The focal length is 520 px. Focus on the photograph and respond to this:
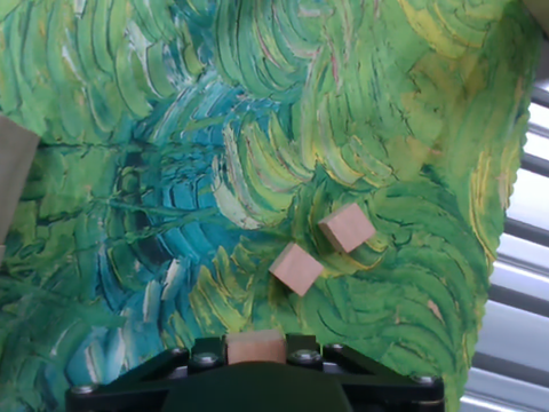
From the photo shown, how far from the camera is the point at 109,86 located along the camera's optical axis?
0.273 metres

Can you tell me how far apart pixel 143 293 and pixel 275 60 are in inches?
5.80

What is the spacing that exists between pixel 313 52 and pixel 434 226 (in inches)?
4.79

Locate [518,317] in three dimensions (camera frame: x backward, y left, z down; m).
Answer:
(-0.311, -0.144, 0.066)

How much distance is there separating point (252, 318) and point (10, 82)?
0.587ft

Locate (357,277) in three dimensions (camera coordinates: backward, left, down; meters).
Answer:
(-0.295, -0.047, 0.041)

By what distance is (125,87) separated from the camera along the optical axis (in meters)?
0.275

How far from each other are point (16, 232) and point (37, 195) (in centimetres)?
2.2

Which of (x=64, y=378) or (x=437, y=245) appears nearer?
(x=64, y=378)

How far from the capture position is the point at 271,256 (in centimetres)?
28.7

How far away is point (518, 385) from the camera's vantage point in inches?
12.21

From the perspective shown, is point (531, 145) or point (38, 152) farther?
point (531, 145)

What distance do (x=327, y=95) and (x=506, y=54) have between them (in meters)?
0.113

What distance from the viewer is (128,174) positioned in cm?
27.7

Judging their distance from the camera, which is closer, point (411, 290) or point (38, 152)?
point (38, 152)

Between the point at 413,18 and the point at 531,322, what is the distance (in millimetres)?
192

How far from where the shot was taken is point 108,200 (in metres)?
0.275

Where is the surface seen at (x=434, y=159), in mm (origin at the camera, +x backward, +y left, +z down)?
(-302, -93, -27)

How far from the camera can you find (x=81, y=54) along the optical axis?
274mm

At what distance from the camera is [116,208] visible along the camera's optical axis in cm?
27.5

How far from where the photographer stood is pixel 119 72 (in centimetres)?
27.4
